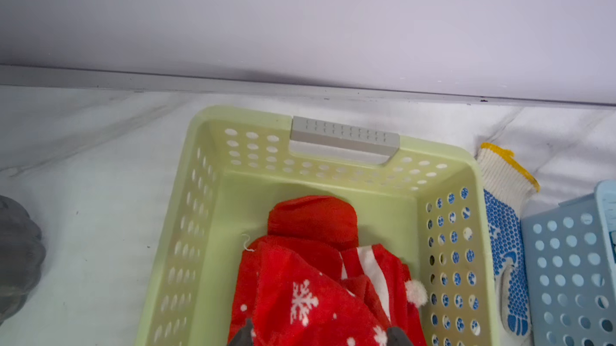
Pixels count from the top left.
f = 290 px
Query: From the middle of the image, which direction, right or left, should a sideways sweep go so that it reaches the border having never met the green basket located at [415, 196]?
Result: Left
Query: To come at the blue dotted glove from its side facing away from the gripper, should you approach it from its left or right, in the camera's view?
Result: Right
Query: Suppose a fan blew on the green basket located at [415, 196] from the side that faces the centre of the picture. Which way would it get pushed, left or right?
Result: Right
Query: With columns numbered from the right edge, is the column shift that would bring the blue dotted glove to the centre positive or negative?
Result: Positive
